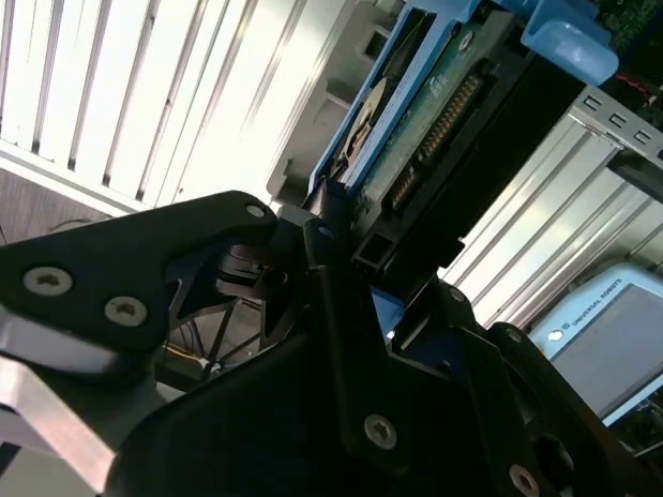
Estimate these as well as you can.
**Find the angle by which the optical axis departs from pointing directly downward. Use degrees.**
32

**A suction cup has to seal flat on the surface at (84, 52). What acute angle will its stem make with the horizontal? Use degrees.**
90

